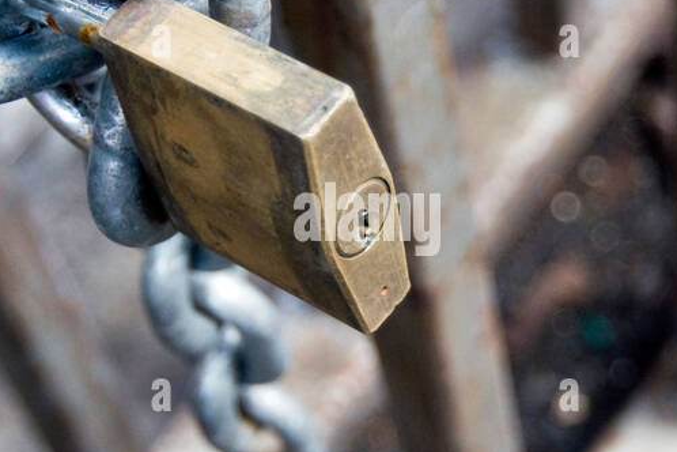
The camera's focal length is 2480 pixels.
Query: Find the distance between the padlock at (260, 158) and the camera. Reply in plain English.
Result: The padlock at (260, 158) is at a depth of 14.0 inches.
